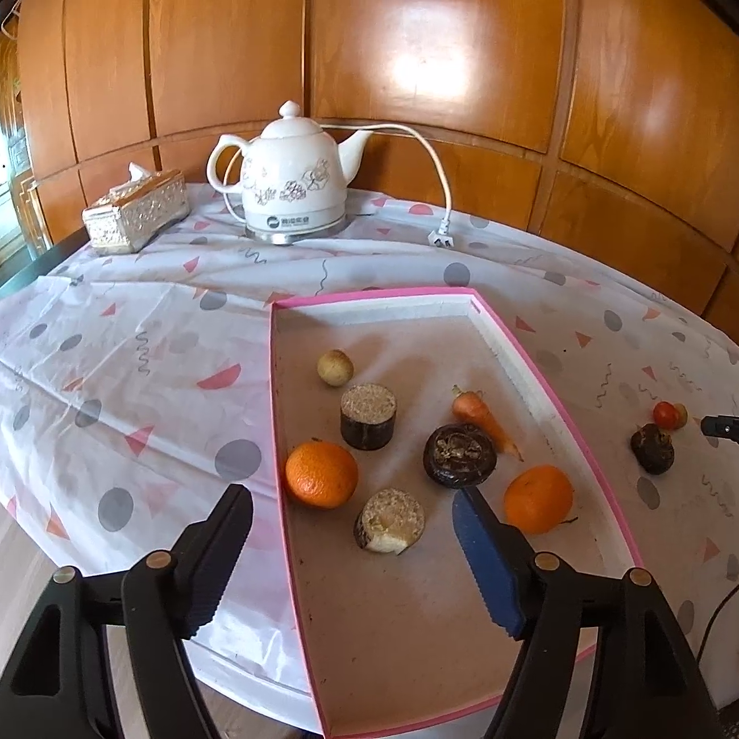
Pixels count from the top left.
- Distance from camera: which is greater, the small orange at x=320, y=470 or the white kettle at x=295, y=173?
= white kettle
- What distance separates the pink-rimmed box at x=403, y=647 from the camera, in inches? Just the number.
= 5.5
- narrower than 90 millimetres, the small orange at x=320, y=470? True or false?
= True
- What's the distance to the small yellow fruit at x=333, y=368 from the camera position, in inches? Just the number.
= 9.4
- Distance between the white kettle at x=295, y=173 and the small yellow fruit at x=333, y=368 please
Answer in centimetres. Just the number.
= 29.3
